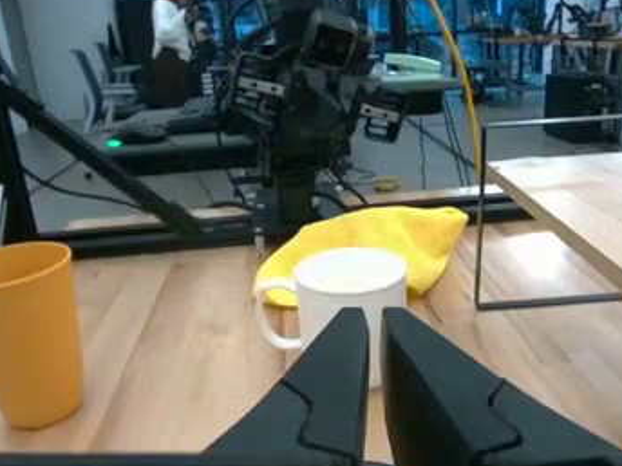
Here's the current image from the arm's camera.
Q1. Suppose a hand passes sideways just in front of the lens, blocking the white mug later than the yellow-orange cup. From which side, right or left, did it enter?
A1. Left.

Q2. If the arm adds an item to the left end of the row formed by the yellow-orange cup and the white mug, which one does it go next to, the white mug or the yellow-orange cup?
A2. The yellow-orange cup.

